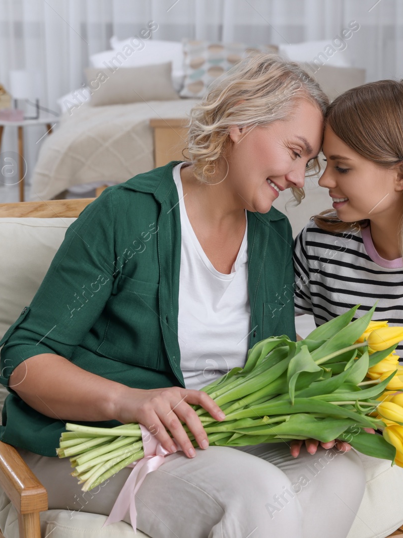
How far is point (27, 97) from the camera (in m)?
5.06
